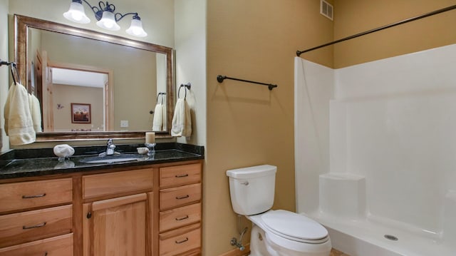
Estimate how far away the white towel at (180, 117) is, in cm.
178.1
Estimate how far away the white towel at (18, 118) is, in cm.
125.3
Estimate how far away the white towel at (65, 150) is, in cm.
143.0
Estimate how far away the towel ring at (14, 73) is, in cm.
127.7
